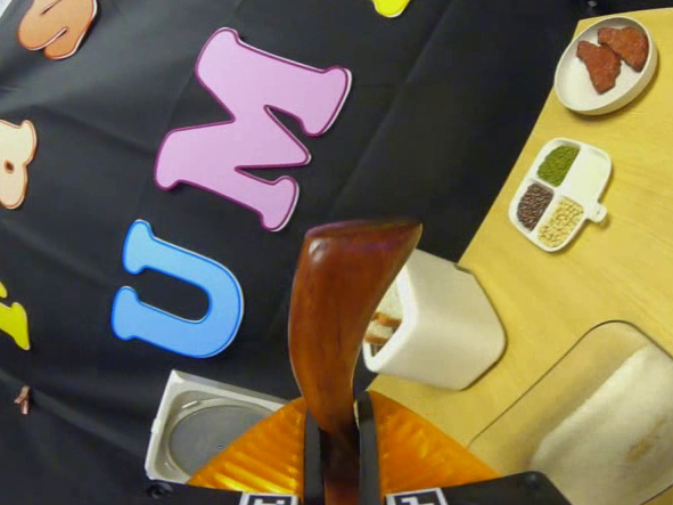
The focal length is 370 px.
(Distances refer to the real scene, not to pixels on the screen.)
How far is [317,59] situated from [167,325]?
0.722 metres

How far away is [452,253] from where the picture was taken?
73.3 centimetres

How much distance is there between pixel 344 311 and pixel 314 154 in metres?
0.611

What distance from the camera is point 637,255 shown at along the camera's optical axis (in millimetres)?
284

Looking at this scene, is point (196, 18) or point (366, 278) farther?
point (196, 18)

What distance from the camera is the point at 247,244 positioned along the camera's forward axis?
72.5 centimetres

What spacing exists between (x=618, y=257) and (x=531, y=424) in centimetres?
23.1

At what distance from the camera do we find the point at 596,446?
0.225 m

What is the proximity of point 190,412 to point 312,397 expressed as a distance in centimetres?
44.4

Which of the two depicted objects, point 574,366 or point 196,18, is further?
point 196,18

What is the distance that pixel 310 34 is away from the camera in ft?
1.857

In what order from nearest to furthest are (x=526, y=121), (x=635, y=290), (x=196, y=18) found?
(x=635, y=290), (x=196, y=18), (x=526, y=121)

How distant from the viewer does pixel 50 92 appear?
574 mm

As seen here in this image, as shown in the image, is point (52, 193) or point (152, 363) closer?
point (52, 193)

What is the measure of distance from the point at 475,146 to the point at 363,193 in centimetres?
24.6

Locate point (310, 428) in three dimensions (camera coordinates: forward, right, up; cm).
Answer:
(10.6, -0.8, -6.5)

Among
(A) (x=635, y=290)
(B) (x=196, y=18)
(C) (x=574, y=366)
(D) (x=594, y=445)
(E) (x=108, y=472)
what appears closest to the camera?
(D) (x=594, y=445)

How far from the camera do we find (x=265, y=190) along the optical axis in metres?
0.682

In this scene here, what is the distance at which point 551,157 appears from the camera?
45.8cm

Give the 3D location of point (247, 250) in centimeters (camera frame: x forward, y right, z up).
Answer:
(73.0, -18.0, 0.4)

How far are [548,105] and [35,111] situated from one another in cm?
109.5

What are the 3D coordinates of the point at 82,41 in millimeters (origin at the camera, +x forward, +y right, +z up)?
(539, -581, 528)

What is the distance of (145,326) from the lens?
77.4 cm
